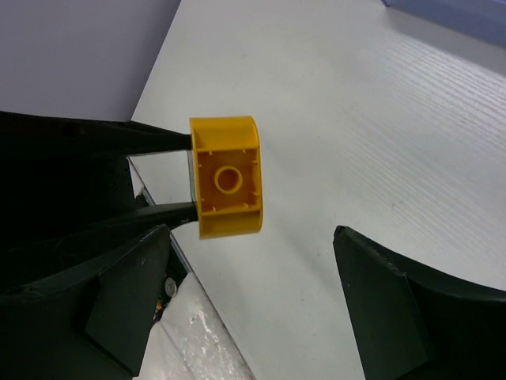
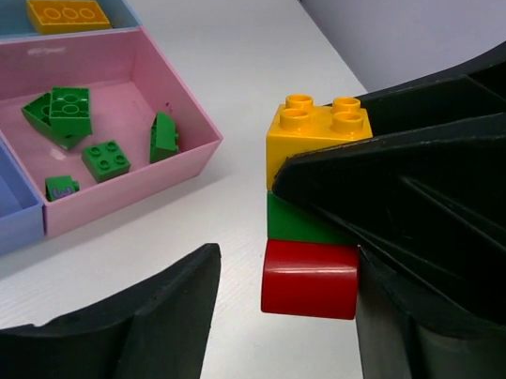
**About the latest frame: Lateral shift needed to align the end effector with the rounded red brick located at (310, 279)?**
right by 1.0 centimeters

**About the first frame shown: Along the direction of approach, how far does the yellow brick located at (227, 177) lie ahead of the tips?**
2.1 centimeters

